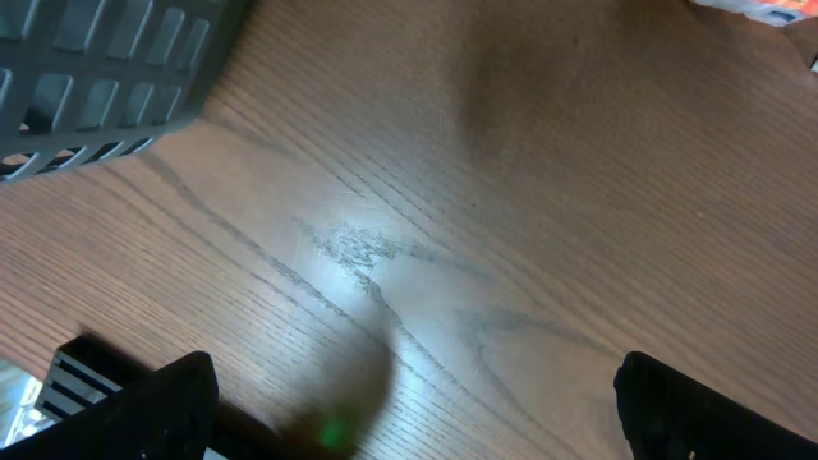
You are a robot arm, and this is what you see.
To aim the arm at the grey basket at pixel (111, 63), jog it 11.4 cm left and 6.1 cm up.
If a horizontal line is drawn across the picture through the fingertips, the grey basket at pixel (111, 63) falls above it.
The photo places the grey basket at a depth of 15.7 cm.
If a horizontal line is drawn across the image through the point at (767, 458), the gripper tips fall above it.
